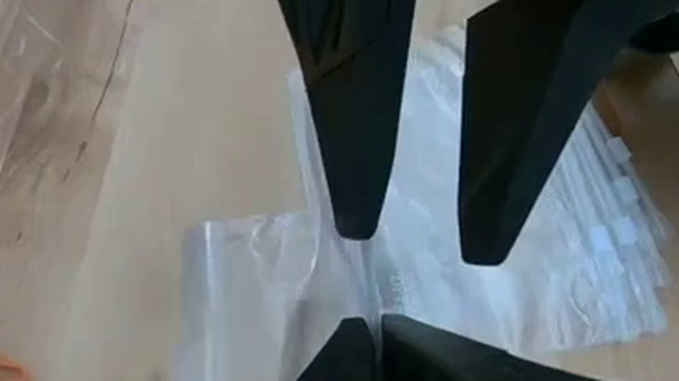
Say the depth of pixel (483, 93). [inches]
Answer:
6 in
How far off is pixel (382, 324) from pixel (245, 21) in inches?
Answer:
10 in
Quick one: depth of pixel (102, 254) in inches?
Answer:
10 in
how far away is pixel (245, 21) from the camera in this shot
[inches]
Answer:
13 in
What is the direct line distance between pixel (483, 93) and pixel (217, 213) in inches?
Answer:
6 in
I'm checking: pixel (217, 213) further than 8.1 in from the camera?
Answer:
yes
